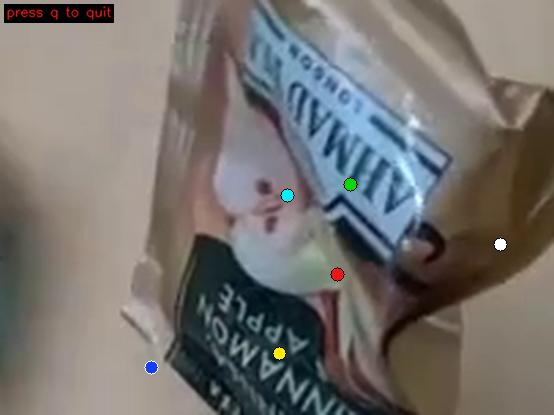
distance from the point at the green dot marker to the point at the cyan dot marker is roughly 1.0 cm
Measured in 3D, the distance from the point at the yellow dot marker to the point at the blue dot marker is 5.7 cm.
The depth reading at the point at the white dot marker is 10.1 cm.
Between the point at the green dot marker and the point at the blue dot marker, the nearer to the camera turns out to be the point at the green dot marker.
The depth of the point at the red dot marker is 10.8 cm.
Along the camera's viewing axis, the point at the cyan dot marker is 11.5 cm out.
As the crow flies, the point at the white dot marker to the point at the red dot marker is 2.0 cm.
